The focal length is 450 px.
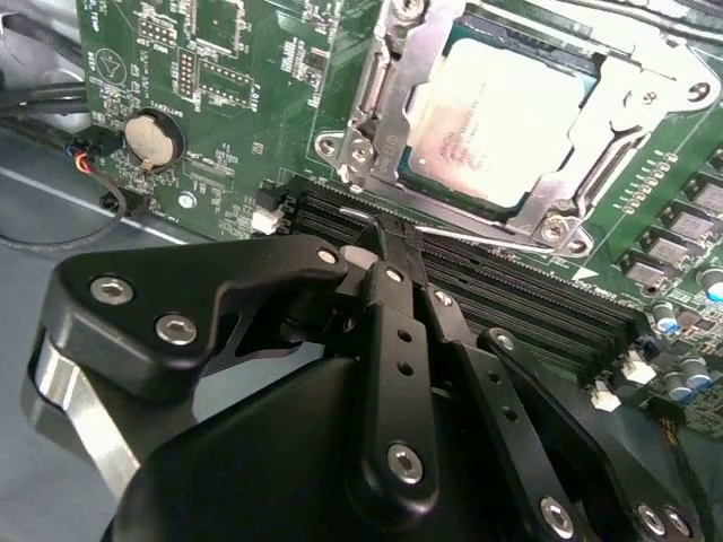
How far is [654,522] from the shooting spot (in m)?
0.077

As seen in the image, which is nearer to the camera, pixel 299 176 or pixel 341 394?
pixel 341 394

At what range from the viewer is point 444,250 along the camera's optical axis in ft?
0.554

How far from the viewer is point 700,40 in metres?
0.112

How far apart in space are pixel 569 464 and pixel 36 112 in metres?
0.237

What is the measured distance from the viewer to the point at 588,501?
8.6cm

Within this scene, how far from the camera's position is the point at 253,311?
0.316 ft

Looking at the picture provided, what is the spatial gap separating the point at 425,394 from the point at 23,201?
0.194m

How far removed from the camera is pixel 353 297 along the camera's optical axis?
0.368 feet

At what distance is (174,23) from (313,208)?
76mm

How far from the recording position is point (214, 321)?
7.5cm

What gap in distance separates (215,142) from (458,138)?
0.091m

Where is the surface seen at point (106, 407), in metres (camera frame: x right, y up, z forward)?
(-0.036, -0.020, 0.064)

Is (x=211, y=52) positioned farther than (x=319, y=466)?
Yes

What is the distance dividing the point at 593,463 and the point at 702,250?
9.7 cm

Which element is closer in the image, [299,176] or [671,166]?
[671,166]

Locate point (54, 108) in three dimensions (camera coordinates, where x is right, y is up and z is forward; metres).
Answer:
(-0.130, 0.068, 0.189)

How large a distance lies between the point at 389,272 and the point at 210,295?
0.055 meters

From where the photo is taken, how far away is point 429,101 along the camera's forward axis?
133mm

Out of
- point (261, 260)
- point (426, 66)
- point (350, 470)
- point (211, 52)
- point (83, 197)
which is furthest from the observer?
point (83, 197)

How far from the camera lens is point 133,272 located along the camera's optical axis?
2.97 inches

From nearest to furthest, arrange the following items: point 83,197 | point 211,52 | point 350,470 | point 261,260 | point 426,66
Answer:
point 350,470 < point 261,260 < point 426,66 < point 211,52 < point 83,197

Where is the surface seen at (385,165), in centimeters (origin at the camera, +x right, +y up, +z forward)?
(0.9, 3.4, 14.8)
